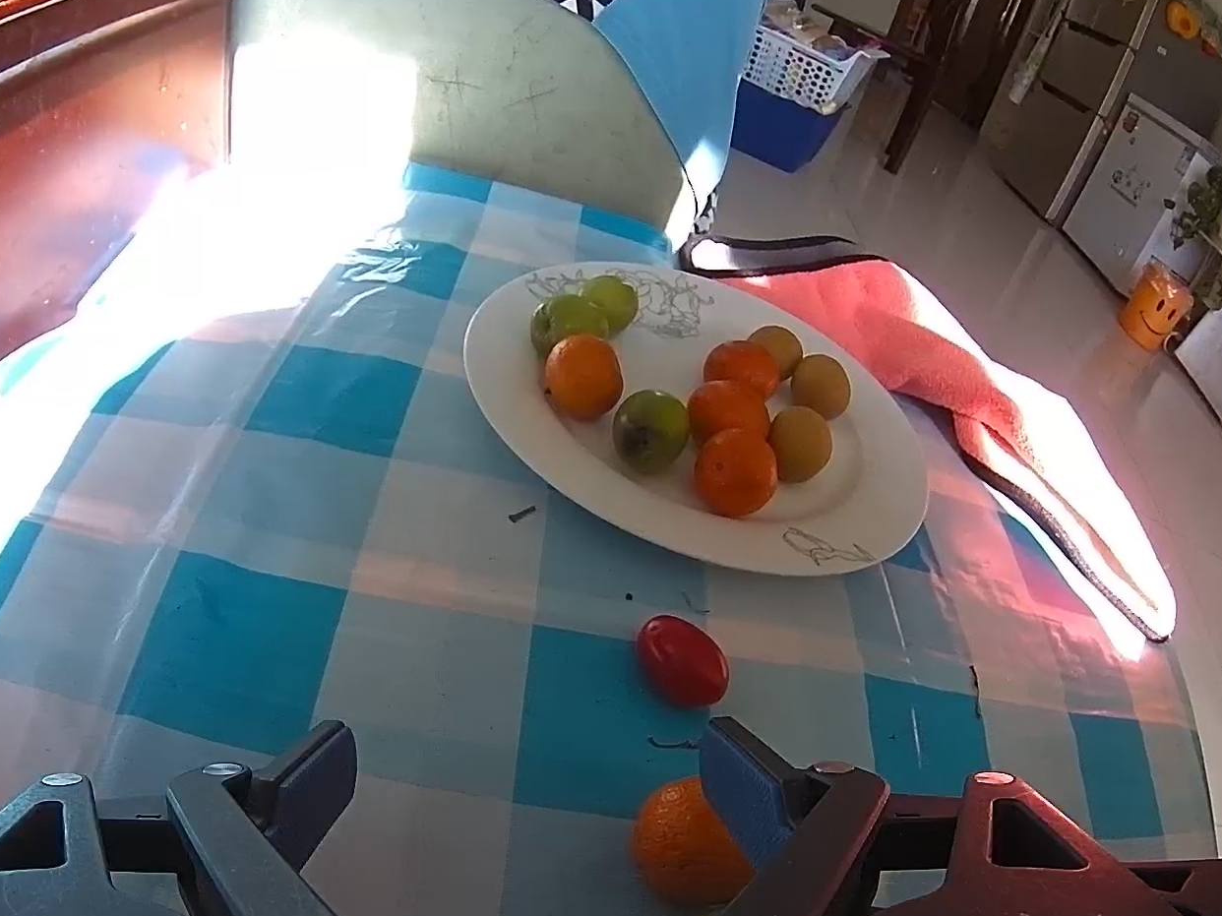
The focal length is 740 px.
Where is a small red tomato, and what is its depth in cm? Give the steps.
Location: (684, 664)
Edge pixels: (644, 625), (718, 699)
Span in the image = √((718 − 644)² + (699 − 625)²) = 105 px
Physical span ≈ 3.1 cm
Distance from the camera = focal length × physical span ÷ span in the image = 740 × 3.1 ÷ 105 = 21.8 cm
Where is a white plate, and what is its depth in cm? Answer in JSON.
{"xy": [836, 521], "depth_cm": 26.0}
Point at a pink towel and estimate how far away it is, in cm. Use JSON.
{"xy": [1022, 433], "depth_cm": 30.5}
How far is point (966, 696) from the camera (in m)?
0.234
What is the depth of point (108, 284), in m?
0.300
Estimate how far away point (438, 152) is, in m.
0.412
